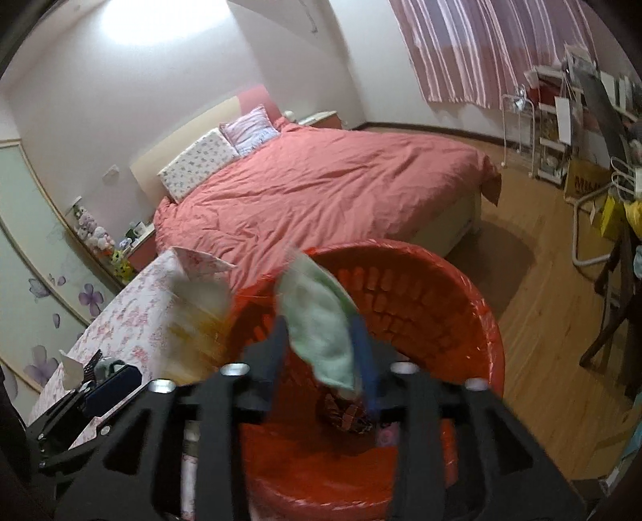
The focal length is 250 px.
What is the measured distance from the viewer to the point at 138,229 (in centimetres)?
177.9

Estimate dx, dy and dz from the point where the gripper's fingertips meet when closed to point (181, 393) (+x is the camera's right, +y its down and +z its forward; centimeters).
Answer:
(-4.8, 0.9, -6.4)

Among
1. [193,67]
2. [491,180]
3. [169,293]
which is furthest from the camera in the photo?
[193,67]

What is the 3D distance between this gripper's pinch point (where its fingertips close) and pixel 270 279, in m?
0.161

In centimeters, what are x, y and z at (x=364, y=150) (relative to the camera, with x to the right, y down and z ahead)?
(20.5, -52.4, 108.2)

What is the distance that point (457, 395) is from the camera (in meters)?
0.065

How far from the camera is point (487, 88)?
123.8cm

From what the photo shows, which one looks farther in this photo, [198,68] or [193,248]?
[198,68]

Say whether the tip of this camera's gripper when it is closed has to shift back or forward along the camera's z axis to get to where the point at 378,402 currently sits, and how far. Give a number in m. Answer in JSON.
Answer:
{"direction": "back", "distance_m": 0.063}

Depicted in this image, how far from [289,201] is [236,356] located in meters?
0.810

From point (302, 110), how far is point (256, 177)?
143.4 cm

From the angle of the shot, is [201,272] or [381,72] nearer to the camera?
[201,272]

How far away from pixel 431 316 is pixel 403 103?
2.683m

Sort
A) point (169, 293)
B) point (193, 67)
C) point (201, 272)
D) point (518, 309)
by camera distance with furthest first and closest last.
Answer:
1. point (193, 67)
2. point (518, 309)
3. point (201, 272)
4. point (169, 293)

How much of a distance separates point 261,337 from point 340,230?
1.548 feet

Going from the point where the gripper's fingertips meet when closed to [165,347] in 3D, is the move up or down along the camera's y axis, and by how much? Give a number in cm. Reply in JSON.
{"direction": "down", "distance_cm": 7.0}

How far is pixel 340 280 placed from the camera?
30.2cm

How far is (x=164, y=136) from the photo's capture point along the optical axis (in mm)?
1696

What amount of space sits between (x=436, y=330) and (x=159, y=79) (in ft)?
8.557

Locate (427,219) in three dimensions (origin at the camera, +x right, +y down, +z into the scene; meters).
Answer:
(0.332, -0.129, 0.716)

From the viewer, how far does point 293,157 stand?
1.397m

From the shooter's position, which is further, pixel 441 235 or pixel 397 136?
pixel 397 136

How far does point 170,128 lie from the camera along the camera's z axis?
1.695 m

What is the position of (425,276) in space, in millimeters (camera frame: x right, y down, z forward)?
(102, 15, 226)

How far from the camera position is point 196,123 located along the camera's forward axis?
5.777 feet

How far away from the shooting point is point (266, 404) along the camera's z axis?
65mm

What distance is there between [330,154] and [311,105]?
161.6 cm
